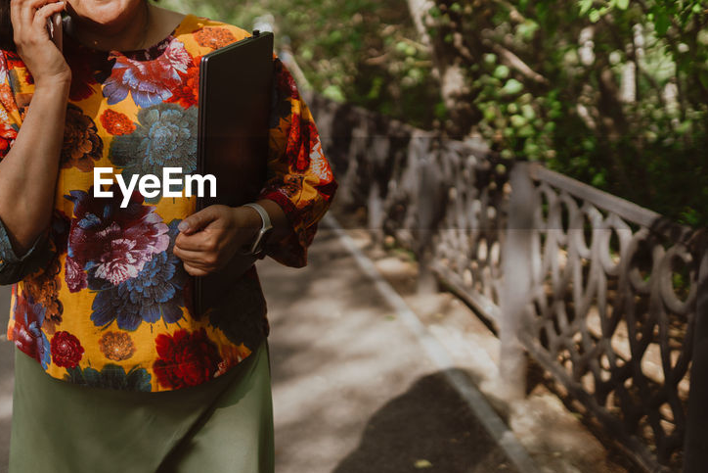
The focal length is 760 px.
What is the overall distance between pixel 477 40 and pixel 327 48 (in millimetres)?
4109

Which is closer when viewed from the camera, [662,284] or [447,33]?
[662,284]

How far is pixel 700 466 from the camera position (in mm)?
3185

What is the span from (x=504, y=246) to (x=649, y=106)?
4139 millimetres

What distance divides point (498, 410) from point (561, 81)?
5.45 m

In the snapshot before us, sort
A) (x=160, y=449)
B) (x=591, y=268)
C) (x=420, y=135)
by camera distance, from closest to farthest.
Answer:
(x=160, y=449) < (x=591, y=268) < (x=420, y=135)

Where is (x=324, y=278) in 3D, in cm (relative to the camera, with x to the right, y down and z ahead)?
(-29, 39, 716)

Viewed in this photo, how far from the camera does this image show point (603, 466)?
4.17 metres

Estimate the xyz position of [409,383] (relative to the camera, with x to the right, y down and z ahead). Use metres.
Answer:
(0.34, 0.94, 5.04)

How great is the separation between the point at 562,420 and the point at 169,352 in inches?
135

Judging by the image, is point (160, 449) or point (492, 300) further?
point (492, 300)

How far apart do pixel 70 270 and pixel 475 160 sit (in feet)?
15.1

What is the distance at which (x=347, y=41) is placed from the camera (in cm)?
1047

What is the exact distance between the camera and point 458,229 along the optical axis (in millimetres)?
6255

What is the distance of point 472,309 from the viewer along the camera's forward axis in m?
6.43

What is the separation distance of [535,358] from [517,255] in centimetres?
65

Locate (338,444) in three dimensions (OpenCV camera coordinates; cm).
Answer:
(-10, 113, 426)

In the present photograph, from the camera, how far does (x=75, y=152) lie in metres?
1.58

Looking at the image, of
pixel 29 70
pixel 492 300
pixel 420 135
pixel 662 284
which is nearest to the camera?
pixel 29 70

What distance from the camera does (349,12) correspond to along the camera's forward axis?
10.6 meters

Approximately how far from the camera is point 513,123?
811 cm

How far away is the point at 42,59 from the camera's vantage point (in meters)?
1.43

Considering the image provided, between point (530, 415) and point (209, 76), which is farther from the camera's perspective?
point (530, 415)
